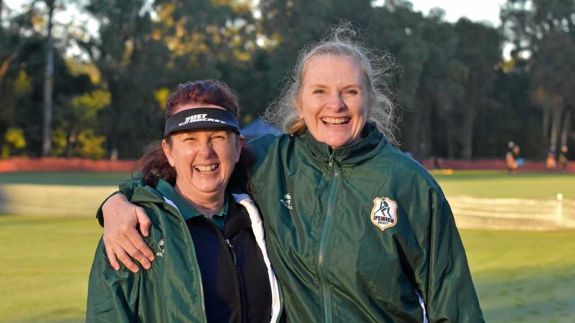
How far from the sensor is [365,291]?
295 cm

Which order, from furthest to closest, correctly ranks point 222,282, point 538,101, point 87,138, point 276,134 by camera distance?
point 538,101 > point 87,138 > point 276,134 > point 222,282

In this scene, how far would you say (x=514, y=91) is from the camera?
5972cm

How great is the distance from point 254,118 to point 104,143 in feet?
35.4

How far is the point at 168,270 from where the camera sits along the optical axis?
9.21ft

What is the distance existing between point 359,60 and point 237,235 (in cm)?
97

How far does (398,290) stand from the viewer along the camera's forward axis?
2.94m

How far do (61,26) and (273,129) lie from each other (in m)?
45.0

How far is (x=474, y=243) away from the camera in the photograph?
1048 cm

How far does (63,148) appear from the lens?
151ft

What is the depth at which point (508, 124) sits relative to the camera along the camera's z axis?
57062 mm

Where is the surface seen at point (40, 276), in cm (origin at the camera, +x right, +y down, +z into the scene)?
(-283, 132, 792)

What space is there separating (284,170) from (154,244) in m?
0.77

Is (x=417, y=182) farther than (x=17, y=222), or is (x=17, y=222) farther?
(x=17, y=222)

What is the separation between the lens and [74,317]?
6.05 meters

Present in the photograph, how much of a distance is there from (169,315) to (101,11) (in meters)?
47.3

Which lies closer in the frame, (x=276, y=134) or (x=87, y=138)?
(x=276, y=134)

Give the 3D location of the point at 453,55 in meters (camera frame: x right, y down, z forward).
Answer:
(13.37, -8.54, 55.72)

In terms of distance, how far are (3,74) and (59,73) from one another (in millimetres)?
4334

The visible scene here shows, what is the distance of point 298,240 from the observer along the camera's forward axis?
307 centimetres

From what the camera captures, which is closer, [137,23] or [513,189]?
[513,189]

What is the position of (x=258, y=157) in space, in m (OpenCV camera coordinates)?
(-0.15, -0.02, 3.46)

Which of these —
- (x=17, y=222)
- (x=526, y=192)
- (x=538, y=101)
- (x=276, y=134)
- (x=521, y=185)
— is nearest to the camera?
(x=276, y=134)
